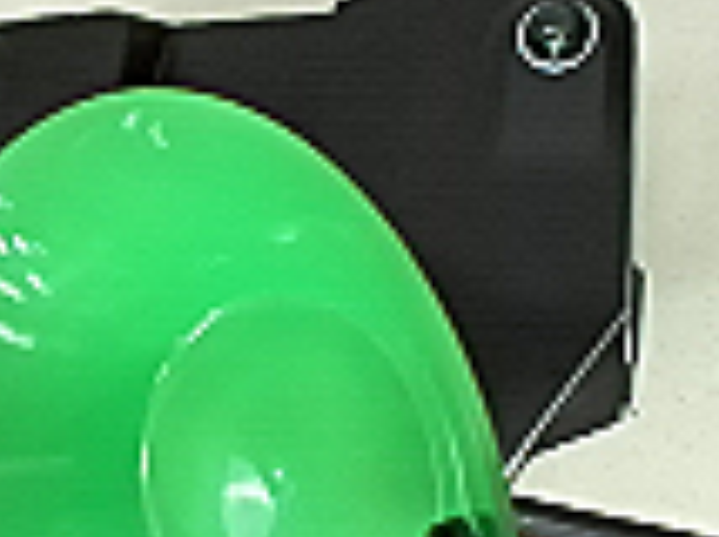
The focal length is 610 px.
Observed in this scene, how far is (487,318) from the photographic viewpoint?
0.398 meters

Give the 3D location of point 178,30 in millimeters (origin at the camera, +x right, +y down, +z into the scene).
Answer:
(-172, -228, 591)

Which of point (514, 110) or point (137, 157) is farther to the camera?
point (514, 110)

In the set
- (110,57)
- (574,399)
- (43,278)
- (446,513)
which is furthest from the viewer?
(110,57)

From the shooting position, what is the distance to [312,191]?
0.145 m

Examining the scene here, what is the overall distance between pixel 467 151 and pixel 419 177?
38 mm

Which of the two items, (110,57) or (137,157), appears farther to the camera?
(110,57)

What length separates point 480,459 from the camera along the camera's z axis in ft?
0.359

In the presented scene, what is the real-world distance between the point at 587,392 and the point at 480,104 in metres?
0.212

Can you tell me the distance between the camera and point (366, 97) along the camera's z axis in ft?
1.498

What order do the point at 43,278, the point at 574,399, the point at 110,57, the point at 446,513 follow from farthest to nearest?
the point at 110,57 > the point at 574,399 > the point at 43,278 > the point at 446,513

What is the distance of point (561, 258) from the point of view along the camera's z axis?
0.396m

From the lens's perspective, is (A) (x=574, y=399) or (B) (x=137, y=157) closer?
(B) (x=137, y=157)

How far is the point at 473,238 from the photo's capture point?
16.33 inches

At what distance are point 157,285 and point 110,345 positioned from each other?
2.5cm

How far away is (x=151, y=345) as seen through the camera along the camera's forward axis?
0.188 m

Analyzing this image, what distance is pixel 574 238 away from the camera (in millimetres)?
397

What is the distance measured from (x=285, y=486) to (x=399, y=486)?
0.114 ft

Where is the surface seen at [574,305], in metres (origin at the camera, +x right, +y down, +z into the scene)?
(0.139, 0.024, 0.387)

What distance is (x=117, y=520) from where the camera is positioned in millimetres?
183

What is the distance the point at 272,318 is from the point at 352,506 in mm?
57

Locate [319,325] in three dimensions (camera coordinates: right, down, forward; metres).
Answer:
(-0.011, 0.016, 0.169)

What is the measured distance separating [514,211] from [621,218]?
2.74 inches
